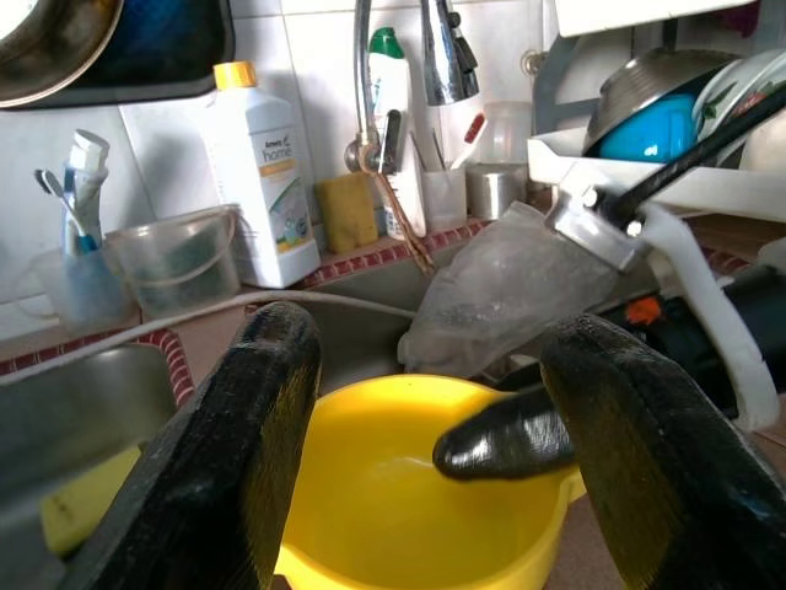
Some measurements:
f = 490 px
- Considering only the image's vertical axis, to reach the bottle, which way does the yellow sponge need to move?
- Up.
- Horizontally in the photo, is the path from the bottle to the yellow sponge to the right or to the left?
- Left.
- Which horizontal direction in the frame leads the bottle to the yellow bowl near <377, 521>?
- Right.
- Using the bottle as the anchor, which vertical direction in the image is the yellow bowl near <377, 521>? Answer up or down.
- Down.
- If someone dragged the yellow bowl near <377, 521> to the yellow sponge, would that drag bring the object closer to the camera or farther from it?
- Farther.
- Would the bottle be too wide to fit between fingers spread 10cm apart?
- Nope.
